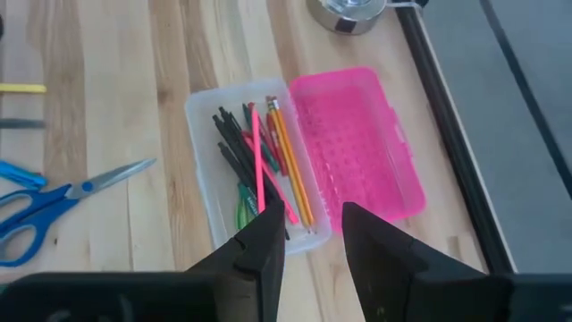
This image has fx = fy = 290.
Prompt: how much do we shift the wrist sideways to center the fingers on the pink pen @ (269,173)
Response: 34 mm left

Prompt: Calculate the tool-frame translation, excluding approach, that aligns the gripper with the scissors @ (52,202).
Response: 274 mm left, 98 mm down

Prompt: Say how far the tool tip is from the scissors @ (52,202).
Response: 347 mm

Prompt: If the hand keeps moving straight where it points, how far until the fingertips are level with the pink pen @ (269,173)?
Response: 243 mm

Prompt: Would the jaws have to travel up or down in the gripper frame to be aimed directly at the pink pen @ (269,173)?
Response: down

